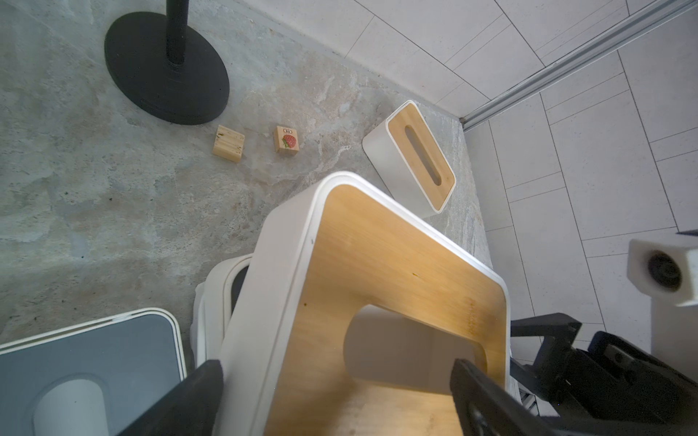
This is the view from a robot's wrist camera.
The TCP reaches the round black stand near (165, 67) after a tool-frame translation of 18.1 centimetres to the left, 11.5 centimetres up and 23.8 centimetres forward.
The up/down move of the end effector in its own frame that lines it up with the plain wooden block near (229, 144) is 4.3 centimetres up.
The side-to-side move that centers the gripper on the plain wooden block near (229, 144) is 12.5 centimetres to the left.
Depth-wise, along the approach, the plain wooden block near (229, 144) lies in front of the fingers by 22.6 centimetres.
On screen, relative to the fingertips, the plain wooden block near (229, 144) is higher.
